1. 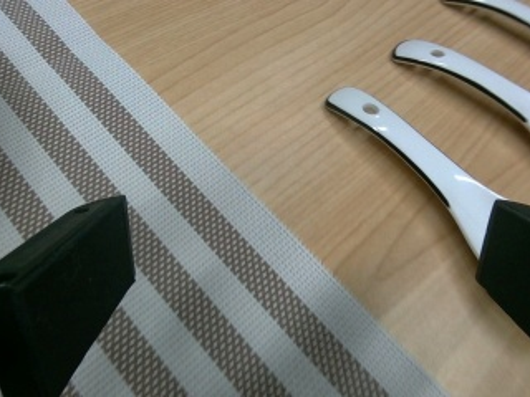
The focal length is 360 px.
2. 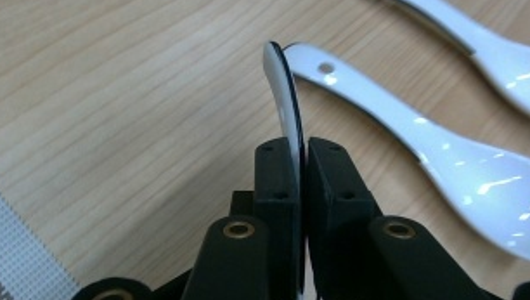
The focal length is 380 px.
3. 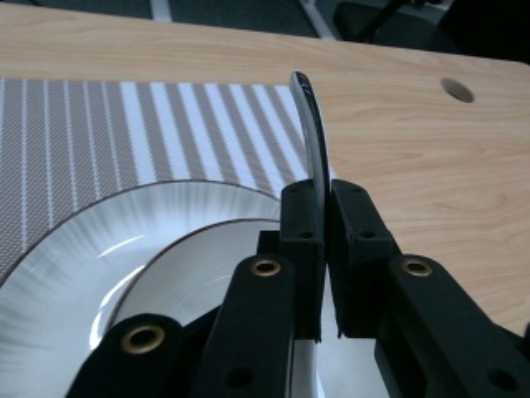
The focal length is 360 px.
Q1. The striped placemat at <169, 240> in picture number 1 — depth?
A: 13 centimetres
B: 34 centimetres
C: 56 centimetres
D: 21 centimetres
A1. A: 13 centimetres

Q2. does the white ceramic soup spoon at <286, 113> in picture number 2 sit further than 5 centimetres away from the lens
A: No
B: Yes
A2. B: Yes

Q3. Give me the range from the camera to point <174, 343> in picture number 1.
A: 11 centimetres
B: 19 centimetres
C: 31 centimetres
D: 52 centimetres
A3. A: 11 centimetres

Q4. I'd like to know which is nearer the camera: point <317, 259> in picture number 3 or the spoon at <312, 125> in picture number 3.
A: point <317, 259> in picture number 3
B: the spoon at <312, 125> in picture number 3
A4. A: point <317, 259> in picture number 3

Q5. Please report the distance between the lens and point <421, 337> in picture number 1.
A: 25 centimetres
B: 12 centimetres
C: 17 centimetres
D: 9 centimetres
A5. B: 12 centimetres

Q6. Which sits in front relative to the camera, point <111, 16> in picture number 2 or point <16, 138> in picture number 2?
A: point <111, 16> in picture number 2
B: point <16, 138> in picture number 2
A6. B: point <16, 138> in picture number 2

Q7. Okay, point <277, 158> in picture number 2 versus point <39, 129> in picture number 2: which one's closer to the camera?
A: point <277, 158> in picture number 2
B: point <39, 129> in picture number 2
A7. A: point <277, 158> in picture number 2

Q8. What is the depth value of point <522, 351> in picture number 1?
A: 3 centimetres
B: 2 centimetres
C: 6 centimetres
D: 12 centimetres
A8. D: 12 centimetres

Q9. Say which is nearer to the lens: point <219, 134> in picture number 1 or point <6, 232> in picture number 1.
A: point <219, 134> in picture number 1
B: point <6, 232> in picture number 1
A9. B: point <6, 232> in picture number 1

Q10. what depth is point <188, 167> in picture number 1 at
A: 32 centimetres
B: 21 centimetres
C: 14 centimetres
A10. C: 14 centimetres

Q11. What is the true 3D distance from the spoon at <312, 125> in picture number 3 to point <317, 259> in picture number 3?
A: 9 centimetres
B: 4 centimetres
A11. B: 4 centimetres

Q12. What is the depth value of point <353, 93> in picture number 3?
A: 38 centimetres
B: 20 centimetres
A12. A: 38 centimetres

